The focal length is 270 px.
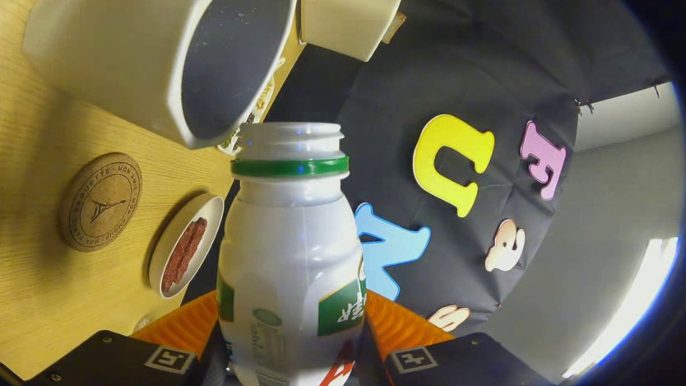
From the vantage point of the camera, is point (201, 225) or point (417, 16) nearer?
point (201, 225)

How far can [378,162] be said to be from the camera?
730 millimetres

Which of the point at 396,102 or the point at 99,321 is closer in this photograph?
the point at 99,321

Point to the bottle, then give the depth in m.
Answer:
(290, 270), 0.079 m

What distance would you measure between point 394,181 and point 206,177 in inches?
20.35

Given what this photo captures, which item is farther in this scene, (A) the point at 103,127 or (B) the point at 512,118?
(B) the point at 512,118

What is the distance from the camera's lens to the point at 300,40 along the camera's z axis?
1.551ft

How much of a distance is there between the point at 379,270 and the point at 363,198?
25.7cm

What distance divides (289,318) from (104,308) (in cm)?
27.7

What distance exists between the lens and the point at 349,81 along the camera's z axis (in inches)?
27.03

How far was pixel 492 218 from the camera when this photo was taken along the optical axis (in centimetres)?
81.4

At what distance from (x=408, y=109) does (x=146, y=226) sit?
0.705 m

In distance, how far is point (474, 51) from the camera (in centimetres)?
72.1

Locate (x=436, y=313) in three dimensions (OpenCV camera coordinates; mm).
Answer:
(352, 490, 835)

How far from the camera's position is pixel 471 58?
724mm

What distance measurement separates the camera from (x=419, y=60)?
703 millimetres

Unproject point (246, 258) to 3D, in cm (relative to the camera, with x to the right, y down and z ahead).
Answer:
(-3.0, 2.4, 8.0)

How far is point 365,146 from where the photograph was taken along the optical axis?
71.9cm
